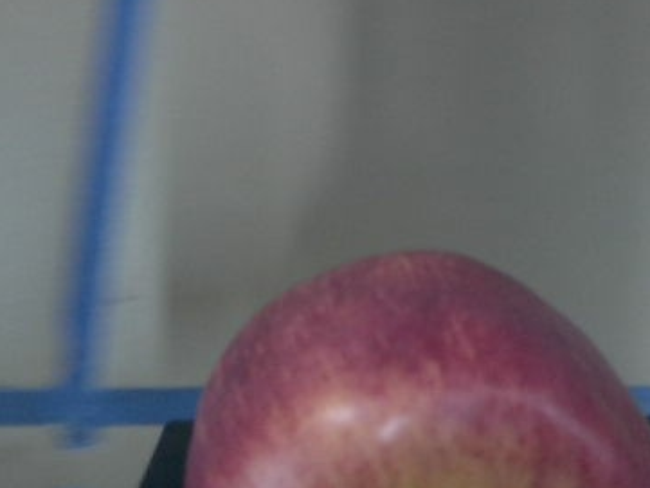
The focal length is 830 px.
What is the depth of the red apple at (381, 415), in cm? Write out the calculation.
Physical span ~ 7.7 cm
Edge pixels: (198, 415), (641, 415)
Apparent span = 641 - 198 = 443 px
Distance from the camera = focal length * physical span / apparent span = 830 * 7.7 / 443 = 14.4 cm
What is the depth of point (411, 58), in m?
0.238
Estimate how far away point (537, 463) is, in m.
0.131
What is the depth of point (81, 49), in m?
0.218
